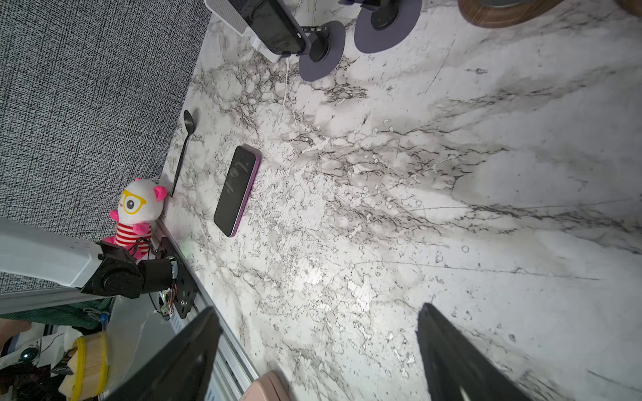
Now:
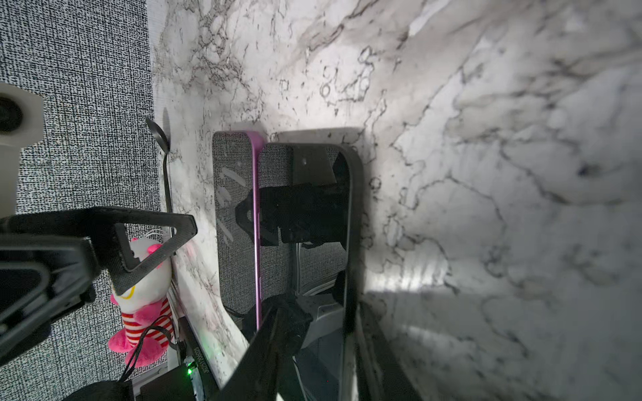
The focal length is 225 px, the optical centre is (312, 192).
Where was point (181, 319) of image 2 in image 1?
[162, 238]
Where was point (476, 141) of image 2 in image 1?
[305, 179]
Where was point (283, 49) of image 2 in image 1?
[275, 133]
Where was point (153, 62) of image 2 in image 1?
[197, 75]
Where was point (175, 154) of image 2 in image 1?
[198, 138]
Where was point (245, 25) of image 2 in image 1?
[265, 114]
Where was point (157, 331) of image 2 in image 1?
[144, 242]
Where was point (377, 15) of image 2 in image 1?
[299, 144]
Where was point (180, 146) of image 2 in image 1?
[205, 136]
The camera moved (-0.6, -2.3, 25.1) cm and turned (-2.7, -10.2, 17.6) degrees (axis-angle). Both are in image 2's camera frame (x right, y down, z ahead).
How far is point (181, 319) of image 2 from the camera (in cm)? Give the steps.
Same point in image 1: (162, 238)
Lens distortion: small, but non-square pixels can throw off triangulation
Depth by eye ≈ 35.7 cm
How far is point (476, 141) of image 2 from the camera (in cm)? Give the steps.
Same point in image 1: (305, 179)
Lens distortion: small
Corrected for the turn = (305, 179) rotated by (2.7, 10.2, -17.6) degrees = (339, 165)
Disparity in x = 339 - 476 = -137 px
Pixels from centre = 339 - 312 = 27 px
Depth = (focal length × move right - pixels from centre × move ahead) / disparity = (225 × (-0.6) - 27 × 25.1) / (-137) = (-135 - 677.7) / (-137) = -812.7 / (-137) = 5.9 cm
